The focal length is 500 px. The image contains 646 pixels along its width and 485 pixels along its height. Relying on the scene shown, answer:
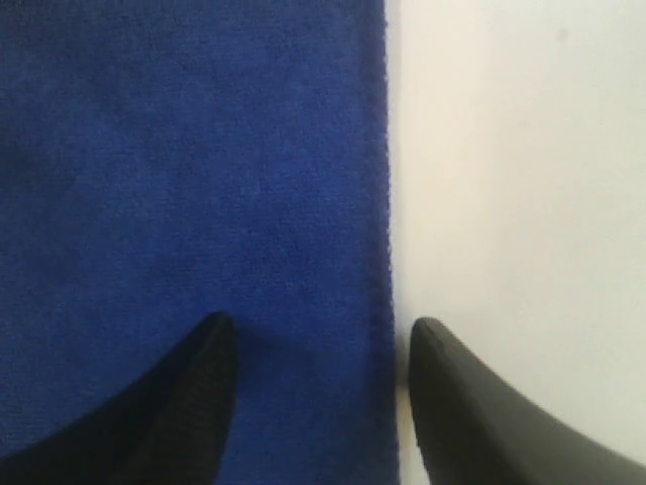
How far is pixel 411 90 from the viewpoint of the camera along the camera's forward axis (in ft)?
0.404

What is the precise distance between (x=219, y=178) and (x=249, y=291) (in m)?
0.028

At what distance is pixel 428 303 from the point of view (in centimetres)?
12.4

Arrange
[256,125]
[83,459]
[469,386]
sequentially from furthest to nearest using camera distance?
[256,125] → [469,386] → [83,459]

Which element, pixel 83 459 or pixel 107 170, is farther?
pixel 107 170

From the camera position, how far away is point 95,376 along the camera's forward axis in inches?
4.77

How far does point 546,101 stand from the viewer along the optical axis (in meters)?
0.124

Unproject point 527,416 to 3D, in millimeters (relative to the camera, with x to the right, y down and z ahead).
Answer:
(31, 30, 77)

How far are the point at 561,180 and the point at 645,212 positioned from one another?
0.022 metres

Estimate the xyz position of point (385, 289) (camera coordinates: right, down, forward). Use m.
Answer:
(0.015, 0.017, 0.122)

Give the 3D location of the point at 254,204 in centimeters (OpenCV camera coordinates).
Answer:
(-1.6, -0.4, 12.0)

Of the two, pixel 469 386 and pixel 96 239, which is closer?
pixel 469 386

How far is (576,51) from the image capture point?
0.124 m

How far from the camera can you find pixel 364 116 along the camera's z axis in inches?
4.74

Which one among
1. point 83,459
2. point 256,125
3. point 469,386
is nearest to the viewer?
point 83,459

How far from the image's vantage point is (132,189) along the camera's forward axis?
12.0cm

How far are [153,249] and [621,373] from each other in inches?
4.70

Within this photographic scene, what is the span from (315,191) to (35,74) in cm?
7.2

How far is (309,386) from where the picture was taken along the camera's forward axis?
0.121 meters

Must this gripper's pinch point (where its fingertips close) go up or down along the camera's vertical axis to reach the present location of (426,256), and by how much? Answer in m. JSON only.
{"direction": "up", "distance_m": 0.023}

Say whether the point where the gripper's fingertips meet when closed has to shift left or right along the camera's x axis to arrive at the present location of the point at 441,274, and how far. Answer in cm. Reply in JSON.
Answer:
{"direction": "right", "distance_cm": 3.0}

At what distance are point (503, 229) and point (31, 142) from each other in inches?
4.56

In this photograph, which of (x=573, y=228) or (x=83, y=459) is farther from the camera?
(x=573, y=228)

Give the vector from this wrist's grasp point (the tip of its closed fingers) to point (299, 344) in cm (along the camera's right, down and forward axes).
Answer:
(-0.5, -0.2, 0.1)

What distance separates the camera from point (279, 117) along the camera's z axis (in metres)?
0.119

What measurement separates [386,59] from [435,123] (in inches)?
0.78

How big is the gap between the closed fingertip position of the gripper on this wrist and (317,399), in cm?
1.2
